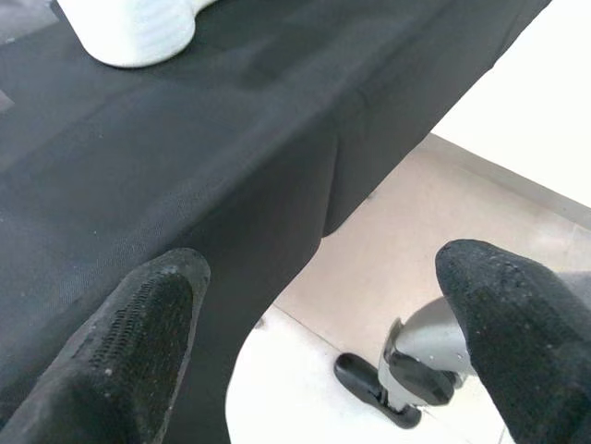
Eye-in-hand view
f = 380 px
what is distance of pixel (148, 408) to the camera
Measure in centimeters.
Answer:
6 centimeters
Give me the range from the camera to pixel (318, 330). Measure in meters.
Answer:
0.85 meters
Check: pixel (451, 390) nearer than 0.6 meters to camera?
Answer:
Yes
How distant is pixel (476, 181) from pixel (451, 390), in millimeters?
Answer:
695 millimeters
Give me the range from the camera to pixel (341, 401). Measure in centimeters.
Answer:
77 centimeters
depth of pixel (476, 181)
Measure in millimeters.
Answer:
1017 millimeters
